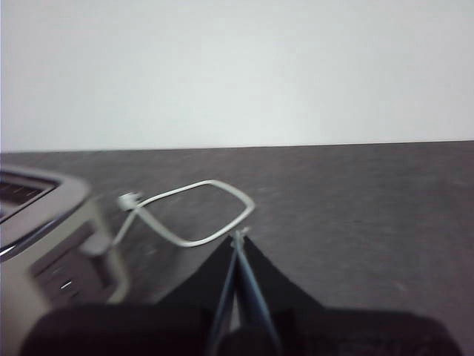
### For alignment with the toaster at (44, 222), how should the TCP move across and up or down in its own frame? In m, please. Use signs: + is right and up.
-0.194, -0.089

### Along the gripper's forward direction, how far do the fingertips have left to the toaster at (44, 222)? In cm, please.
17.6

